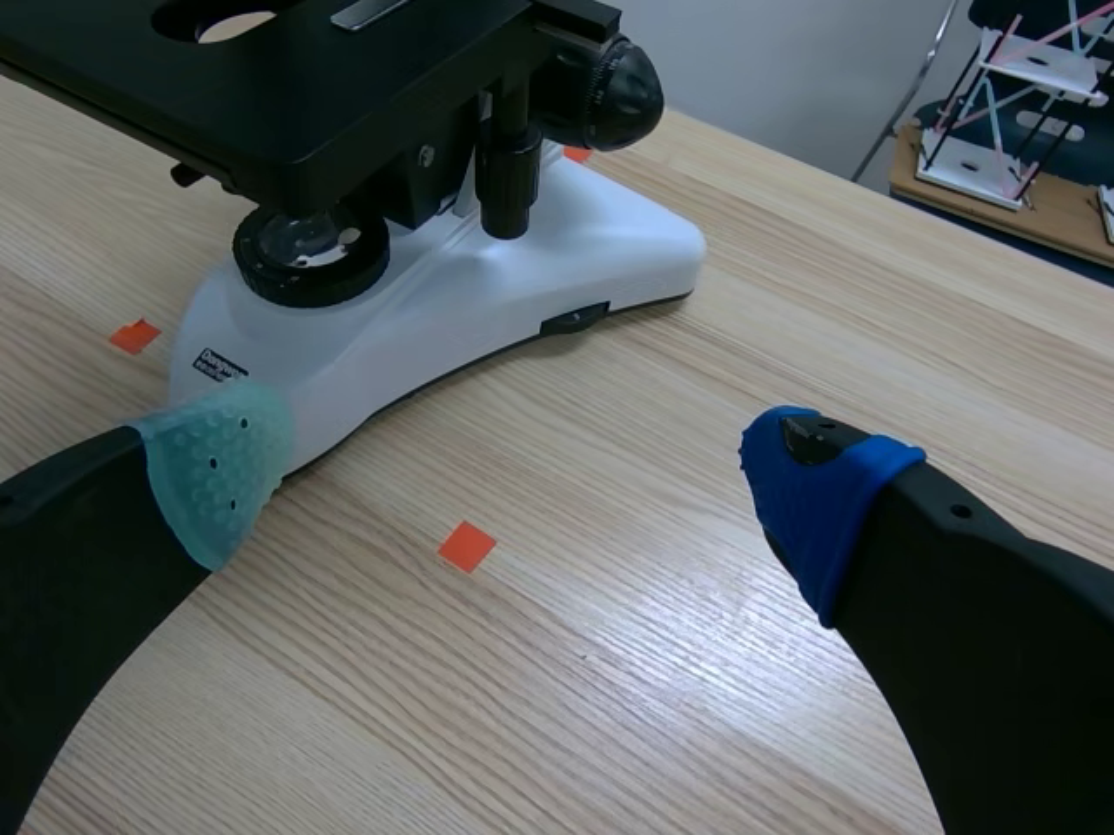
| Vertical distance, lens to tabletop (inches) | 11.4 |
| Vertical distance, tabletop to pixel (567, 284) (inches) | 1.6 |
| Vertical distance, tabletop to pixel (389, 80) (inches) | 7.3 |
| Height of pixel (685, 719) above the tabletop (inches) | 0.0 |
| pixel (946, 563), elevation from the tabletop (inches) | 8.6 |
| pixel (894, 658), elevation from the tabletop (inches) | 7.9 |
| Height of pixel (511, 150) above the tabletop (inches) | 5.1 |
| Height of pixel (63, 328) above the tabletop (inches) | 0.0 |
